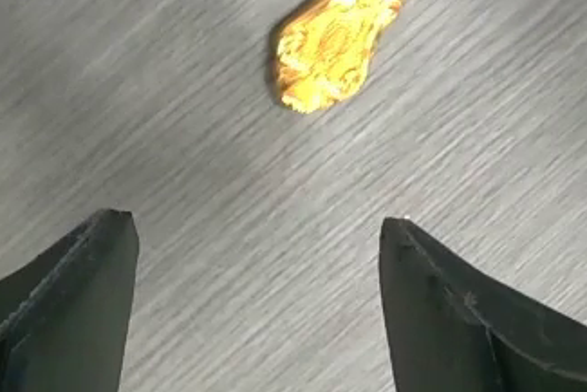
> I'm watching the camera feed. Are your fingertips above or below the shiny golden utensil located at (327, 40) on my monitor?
below
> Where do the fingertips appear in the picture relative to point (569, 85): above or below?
below
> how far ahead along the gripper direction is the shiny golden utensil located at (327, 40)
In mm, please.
53 millimeters
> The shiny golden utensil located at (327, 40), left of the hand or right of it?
right
